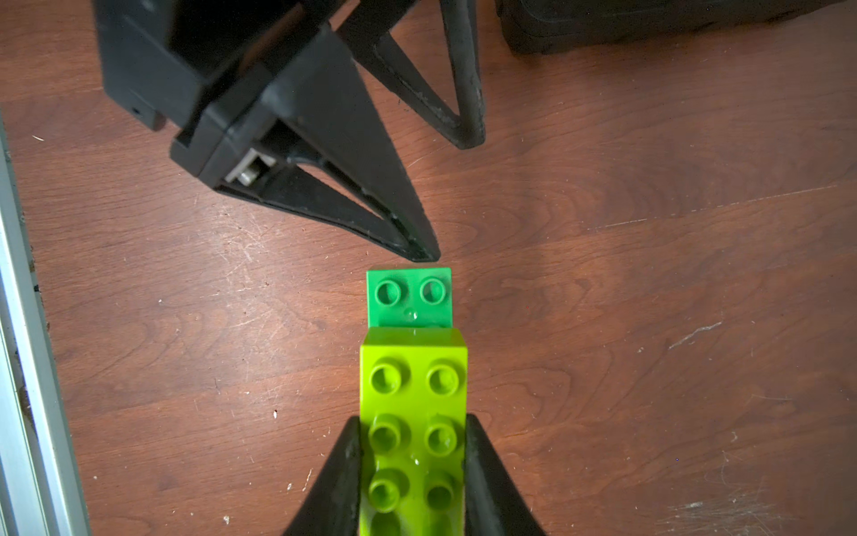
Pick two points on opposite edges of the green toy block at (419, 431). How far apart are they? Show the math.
Actual size ≈ 2.9 cm
Edge pixels: (361, 431), (463, 431)
Size in pixels = 463 − 361 = 102 px
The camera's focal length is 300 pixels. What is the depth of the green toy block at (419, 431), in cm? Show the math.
Distance = focal length × actual size / size in pixels = 300 × 2.9 / 102 = 8.5 cm
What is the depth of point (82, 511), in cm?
23.8
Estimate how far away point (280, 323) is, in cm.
24.0
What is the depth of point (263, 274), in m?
0.237
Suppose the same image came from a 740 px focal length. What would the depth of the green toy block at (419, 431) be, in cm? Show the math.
Distance = focal length × actual size / size in pixels = 740 × 2.9 / 102 = 21.0 cm
